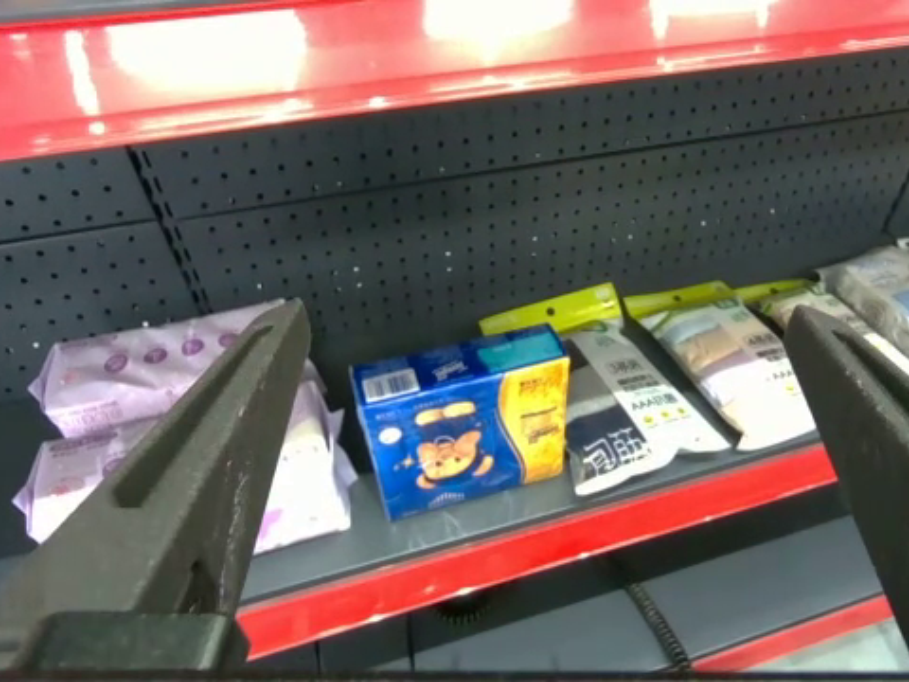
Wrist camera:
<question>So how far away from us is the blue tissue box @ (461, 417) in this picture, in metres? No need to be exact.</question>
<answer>Roughly 0.47 m.</answer>
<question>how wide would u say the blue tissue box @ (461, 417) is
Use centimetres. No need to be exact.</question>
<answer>Roughly 16 cm.</answer>
